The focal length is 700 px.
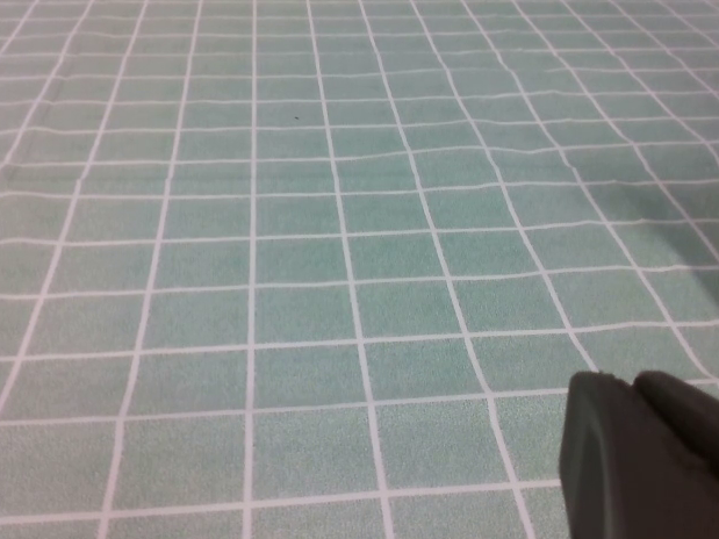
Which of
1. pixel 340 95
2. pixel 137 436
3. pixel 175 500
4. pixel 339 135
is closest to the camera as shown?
pixel 175 500

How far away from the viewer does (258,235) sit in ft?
1.172

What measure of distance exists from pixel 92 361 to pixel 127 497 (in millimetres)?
70

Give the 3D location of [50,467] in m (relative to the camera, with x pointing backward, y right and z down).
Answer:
(-0.248, -0.109, 0.070)

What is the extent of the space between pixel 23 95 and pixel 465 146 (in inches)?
11.62

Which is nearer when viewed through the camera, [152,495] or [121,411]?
[152,495]

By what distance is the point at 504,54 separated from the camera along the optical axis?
0.540 meters

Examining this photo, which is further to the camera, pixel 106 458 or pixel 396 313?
pixel 396 313

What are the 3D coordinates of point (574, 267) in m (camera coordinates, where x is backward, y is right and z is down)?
(-0.340, 0.103, -0.001)

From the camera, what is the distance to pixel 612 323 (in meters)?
0.310

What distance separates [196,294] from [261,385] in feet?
0.212

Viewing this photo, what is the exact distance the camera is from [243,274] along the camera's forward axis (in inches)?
13.09

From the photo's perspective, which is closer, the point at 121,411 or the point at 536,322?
the point at 121,411

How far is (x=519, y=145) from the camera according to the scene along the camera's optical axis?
432 millimetres

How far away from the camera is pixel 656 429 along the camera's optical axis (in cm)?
9.0

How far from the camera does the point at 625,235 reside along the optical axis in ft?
1.186

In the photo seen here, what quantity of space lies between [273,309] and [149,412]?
2.85 inches

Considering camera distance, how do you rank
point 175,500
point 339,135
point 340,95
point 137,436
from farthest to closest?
point 340,95 > point 339,135 > point 137,436 > point 175,500

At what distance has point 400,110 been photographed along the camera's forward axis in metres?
0.466

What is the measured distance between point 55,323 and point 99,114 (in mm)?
197

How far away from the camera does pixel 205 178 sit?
398 mm

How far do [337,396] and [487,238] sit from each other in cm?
12.8

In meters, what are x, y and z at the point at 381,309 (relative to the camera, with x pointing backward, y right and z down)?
(-0.315, 0.010, 0.018)
